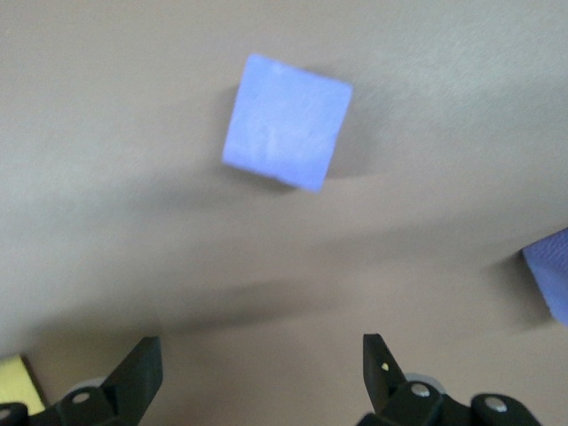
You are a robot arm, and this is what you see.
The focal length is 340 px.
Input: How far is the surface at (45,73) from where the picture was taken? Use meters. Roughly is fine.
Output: approximately 0.25 m
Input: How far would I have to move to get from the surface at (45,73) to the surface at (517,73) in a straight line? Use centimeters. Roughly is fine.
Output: approximately 33 cm
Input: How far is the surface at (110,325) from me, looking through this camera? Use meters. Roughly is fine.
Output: approximately 0.29 m
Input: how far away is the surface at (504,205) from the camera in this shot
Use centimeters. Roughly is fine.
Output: approximately 24 cm
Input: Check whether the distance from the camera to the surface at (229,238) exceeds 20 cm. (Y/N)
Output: Y
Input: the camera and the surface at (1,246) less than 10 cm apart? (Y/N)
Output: N
